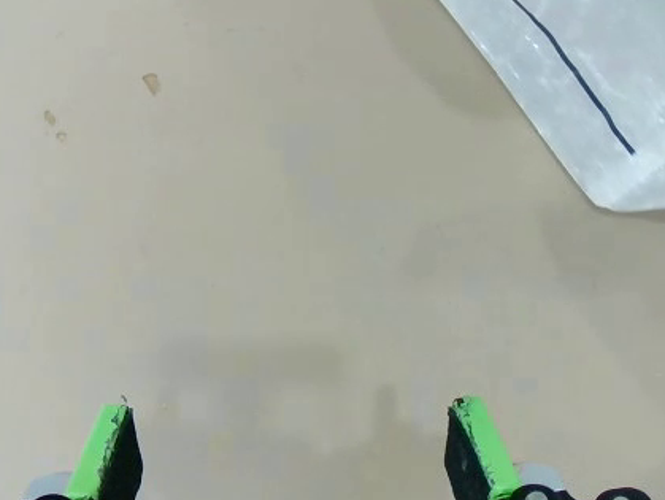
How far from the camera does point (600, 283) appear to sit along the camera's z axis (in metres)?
0.254

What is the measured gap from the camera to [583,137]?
24.0 cm

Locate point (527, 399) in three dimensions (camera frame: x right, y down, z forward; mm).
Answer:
(90, 68, 248)

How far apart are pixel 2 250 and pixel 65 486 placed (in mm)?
216

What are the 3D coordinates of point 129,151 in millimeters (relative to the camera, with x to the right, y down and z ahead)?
(-103, -50, 276)

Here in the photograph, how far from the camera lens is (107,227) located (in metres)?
0.270

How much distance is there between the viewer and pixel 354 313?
258mm

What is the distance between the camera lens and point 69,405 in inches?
10.13

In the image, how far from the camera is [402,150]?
0.268 m

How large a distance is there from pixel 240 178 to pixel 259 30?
0.081 m

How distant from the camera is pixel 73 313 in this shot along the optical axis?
0.265m

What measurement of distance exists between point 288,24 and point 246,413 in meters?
0.194

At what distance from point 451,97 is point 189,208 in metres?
0.139

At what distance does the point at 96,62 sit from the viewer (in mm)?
285

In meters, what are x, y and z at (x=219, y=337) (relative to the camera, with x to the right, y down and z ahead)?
(-0.052, 0.040, 0.260)

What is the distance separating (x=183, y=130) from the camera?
27.6cm

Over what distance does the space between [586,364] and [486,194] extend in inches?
3.69

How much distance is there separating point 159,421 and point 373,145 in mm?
166
